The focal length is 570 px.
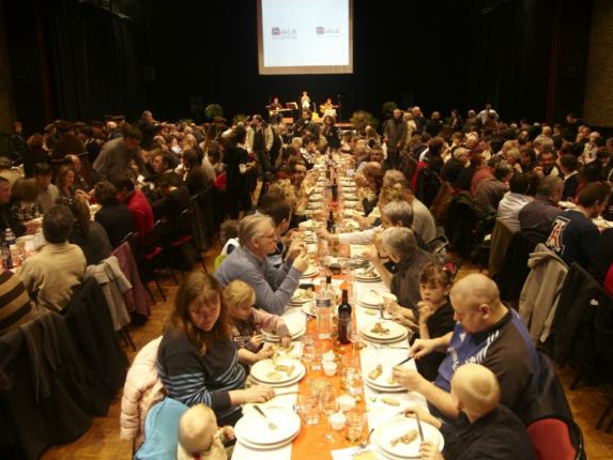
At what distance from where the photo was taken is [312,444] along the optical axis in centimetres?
221

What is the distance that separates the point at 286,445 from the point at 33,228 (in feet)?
14.1

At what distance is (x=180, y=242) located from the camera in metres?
6.53

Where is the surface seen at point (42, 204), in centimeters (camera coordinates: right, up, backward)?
(-282, 27, -613)

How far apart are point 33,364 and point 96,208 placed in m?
3.47

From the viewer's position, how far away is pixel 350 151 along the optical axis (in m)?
12.6

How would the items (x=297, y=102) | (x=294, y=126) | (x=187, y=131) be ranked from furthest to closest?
(x=297, y=102) > (x=294, y=126) > (x=187, y=131)

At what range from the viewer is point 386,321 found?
127 inches

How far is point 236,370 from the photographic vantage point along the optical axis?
2.71 meters

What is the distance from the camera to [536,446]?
213 cm

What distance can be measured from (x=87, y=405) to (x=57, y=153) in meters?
5.44

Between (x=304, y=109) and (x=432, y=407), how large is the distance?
1572 cm

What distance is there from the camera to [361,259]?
4.46 meters

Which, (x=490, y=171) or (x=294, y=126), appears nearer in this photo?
(x=490, y=171)

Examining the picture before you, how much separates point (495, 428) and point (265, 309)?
1664mm

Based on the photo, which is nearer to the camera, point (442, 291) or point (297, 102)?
point (442, 291)

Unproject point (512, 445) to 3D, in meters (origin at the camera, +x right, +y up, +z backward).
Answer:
(0.70, -0.73, -1.92)

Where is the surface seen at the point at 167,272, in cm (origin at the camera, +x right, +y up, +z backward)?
(-173, -53, -713)

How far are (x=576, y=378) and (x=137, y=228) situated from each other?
13.8 ft

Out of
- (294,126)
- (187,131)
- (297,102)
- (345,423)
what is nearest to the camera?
(345,423)

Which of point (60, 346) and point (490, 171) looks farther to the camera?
point (490, 171)

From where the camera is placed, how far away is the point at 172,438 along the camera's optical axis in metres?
2.22

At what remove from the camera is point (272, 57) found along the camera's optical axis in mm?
18124
